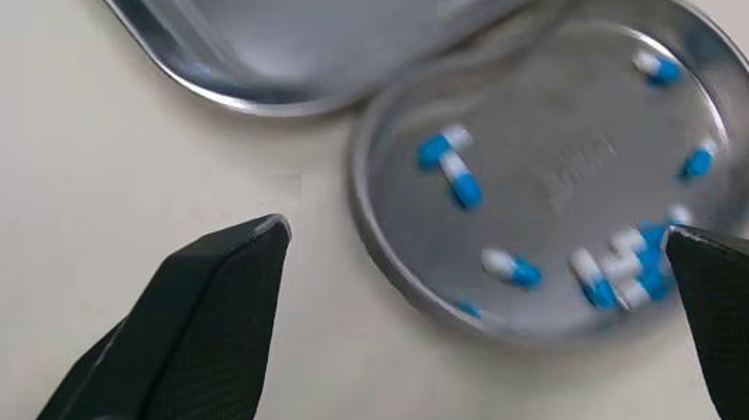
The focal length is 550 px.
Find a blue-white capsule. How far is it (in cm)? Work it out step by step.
Pixel: (504, 267)
Edge pixels: (482, 258), (541, 280)
Apparent size = √((541 - 482)² + (280 - 258)²) = 63 px
Physical size ≈ 2.1 cm
Distance = focal length × physical size / apparent size = 550 × 2.1 / 63 = 18.3 cm
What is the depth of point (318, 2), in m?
0.219
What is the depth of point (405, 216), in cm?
18.4
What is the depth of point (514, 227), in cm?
19.5
